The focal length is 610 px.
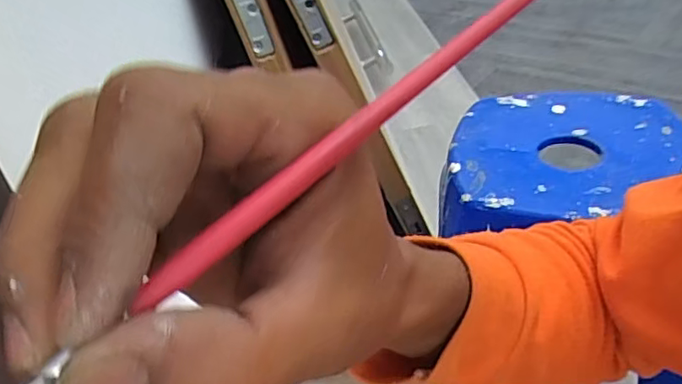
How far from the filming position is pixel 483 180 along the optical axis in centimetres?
61.1

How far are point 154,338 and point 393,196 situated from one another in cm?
82.3

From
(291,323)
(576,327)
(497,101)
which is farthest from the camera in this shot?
(497,101)

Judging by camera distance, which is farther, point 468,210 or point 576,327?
point 468,210

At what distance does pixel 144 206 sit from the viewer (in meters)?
0.115

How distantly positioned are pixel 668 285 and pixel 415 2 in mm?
2449

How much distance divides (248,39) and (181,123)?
2.083 ft

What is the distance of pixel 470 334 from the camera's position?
259 millimetres

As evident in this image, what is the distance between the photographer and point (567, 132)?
682 mm

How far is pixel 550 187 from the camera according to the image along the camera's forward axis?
0.596 metres

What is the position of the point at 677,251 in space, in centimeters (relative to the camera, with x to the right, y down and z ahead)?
(16.5, 2.9, 29.3)

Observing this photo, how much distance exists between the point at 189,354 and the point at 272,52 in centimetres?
64.8

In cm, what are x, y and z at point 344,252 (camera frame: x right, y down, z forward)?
(0.1, 1.6, 15.4)

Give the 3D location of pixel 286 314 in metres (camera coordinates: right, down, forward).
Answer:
(-0.012, 0.027, 0.134)

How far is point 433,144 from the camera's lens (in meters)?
1.654

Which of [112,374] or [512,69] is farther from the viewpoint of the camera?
[512,69]

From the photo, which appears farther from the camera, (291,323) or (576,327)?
(576,327)

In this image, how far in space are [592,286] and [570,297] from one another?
0.089 feet

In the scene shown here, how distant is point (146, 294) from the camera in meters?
0.124

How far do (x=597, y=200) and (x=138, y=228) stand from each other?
536 mm

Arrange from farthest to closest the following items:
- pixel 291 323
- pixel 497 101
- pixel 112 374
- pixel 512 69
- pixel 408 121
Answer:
1. pixel 512 69
2. pixel 408 121
3. pixel 497 101
4. pixel 291 323
5. pixel 112 374

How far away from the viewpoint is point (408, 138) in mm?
1646

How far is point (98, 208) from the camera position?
0.372 ft
